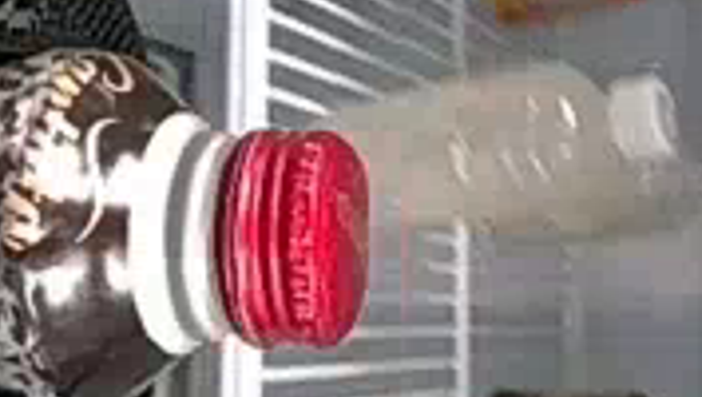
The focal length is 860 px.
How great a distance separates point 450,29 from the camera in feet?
1.669

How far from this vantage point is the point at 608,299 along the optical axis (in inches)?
23.94

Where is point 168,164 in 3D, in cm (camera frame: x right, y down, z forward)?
(-3.1, -0.6, 15.0)

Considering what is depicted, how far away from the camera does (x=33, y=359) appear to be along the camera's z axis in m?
0.141

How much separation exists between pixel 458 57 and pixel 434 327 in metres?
0.162

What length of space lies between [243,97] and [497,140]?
0.349ft

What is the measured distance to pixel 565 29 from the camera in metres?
0.654

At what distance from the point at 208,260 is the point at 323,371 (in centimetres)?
24.6

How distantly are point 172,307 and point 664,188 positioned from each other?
32.5cm

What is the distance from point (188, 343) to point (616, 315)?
1.656 ft

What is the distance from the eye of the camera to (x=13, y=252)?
5.35 inches

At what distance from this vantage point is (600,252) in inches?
24.08

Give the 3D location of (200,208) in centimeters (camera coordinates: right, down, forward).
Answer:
(-2.5, 0.2, 14.9)

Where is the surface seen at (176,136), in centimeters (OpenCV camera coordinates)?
(-3.0, -1.1, 15.4)

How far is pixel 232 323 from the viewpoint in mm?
153

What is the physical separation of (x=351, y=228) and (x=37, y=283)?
0.176ft

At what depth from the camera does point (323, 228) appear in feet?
0.485

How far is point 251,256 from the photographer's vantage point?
14.5cm
